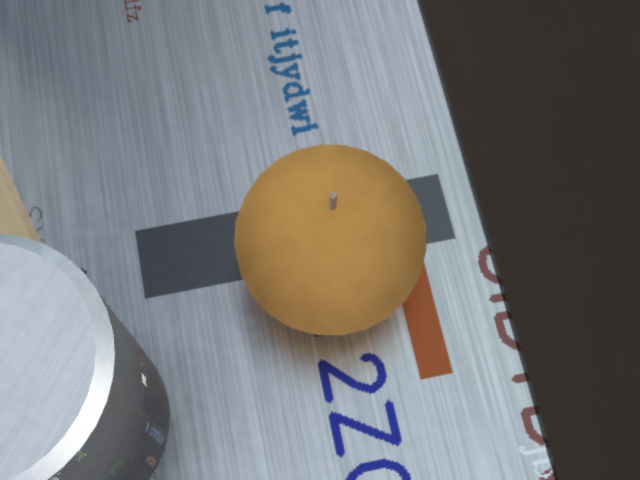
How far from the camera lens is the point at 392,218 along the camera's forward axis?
1.000 feet

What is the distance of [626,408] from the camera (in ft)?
2.075

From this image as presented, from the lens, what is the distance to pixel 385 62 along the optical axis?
0.393 meters

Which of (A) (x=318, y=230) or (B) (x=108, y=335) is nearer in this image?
(B) (x=108, y=335)

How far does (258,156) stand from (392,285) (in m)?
0.099

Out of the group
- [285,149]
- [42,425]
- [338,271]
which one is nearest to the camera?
[42,425]

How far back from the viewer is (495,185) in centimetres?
84.7

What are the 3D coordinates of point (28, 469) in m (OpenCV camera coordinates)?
(-0.073, 0.057, 0.226)

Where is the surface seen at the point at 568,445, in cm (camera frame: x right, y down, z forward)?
(21.3, 17.7, 77.8)

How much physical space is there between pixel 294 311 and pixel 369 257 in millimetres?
33

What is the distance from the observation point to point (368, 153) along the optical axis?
0.322m

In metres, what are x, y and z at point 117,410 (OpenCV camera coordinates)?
(-0.056, 0.047, 0.249)

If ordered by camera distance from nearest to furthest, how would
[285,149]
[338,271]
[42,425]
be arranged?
1. [42,425]
2. [338,271]
3. [285,149]

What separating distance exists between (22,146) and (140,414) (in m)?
0.152

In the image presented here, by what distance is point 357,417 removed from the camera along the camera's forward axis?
0.341 meters

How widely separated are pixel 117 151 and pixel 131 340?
0.402 ft

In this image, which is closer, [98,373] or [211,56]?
[98,373]

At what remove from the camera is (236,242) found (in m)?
0.321

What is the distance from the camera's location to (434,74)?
0.391 m

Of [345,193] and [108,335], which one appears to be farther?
[345,193]

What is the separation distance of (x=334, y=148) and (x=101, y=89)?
0.124 m

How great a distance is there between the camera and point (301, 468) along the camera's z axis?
1.096 ft

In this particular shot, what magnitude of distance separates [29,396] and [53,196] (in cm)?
15.4
